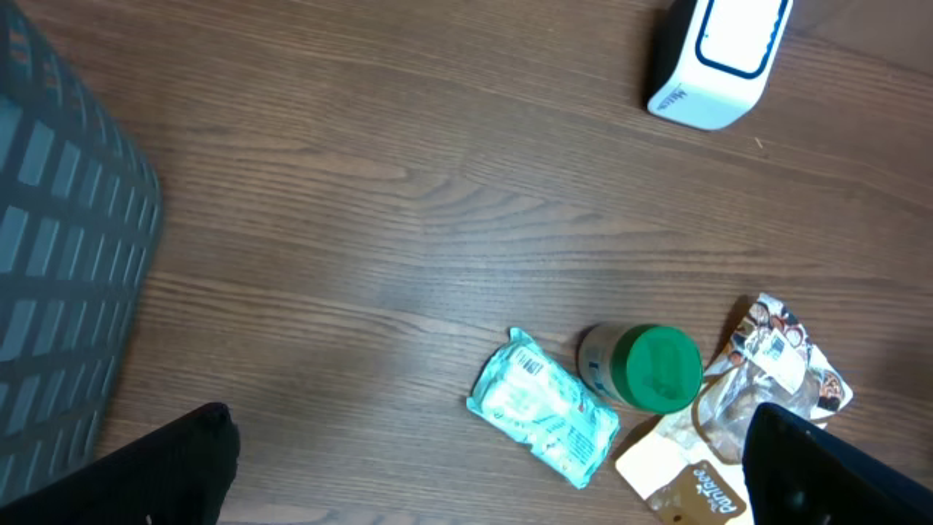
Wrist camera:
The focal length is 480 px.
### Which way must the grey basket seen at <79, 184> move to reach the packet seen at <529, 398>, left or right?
right

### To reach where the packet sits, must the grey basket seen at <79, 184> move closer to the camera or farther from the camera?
farther

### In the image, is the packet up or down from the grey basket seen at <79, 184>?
down

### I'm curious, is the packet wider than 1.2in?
yes

